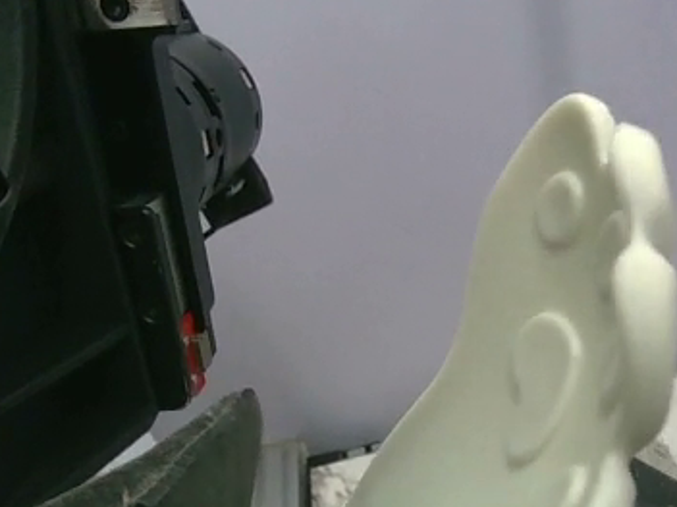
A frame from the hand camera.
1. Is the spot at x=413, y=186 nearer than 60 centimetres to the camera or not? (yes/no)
no
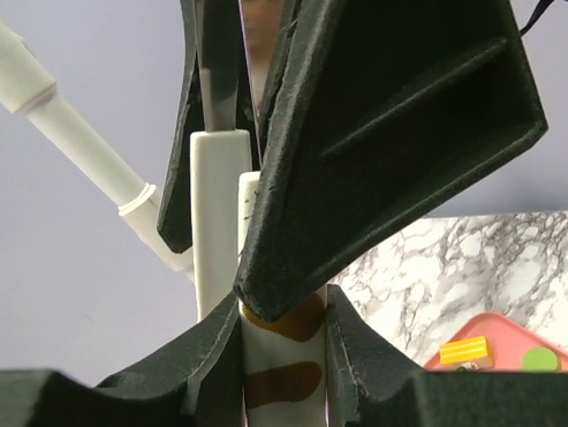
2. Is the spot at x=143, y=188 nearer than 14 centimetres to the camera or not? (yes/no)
no
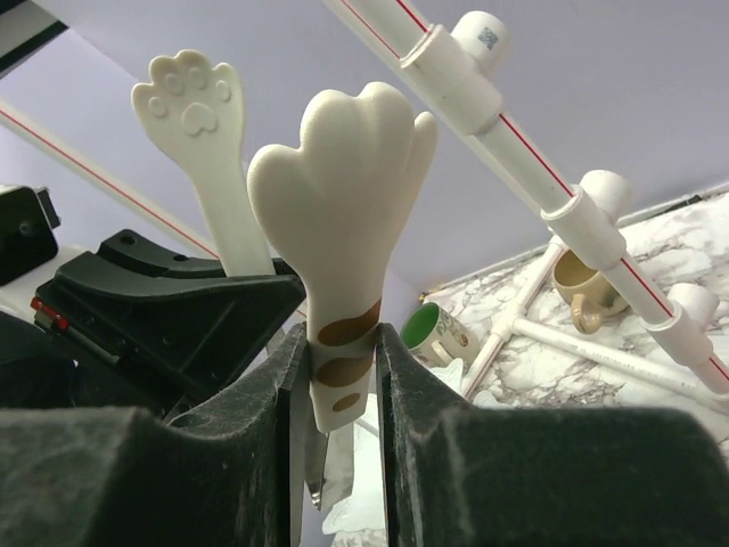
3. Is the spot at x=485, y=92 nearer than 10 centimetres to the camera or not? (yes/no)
no
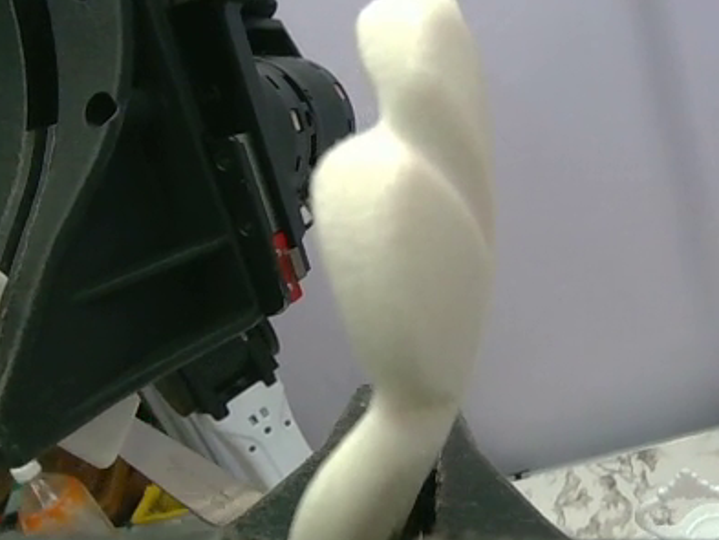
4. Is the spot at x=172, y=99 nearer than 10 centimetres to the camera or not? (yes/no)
no
